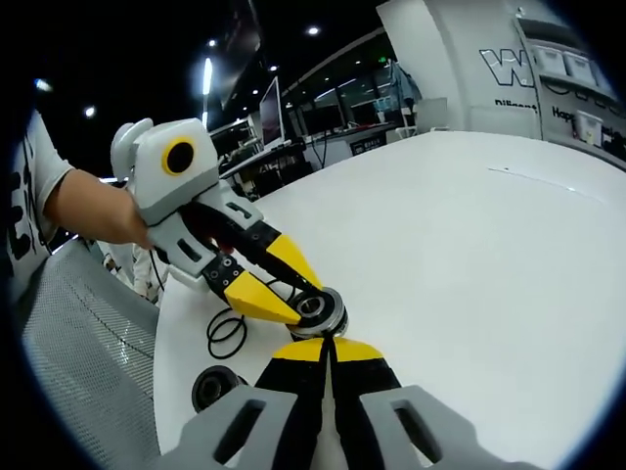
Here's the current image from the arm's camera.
- Guess how far the wheel at (322,308) is from the lens.
- 12.5 cm
- Check the photo: how much farther is pixel (361,295) than pixel (367,411)?
- 10.8 cm
- What's the depth to pixel (396,289)?
- 14.4 cm
- Report the depth value at pixel (307,115).
- 222.1 cm
- Which of pixel (394,249) and pixel (182,181) is at the front, depth-wise?
- pixel (182,181)
- what is distance of pixel (225,100) to the camera
- 70.2 cm
